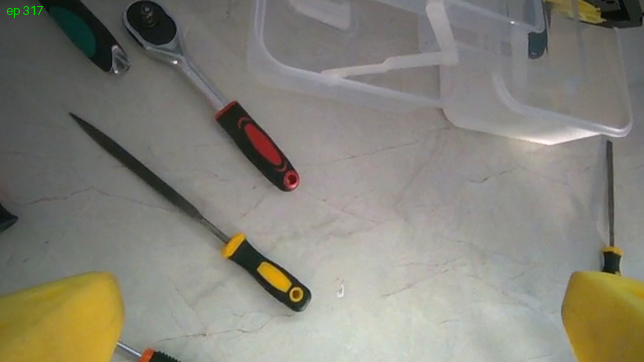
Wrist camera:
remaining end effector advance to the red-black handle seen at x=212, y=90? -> 196 millimeters
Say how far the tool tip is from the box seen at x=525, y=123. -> 286 millimeters
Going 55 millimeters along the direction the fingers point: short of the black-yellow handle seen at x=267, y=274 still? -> yes
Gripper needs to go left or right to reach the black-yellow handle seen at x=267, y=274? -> left
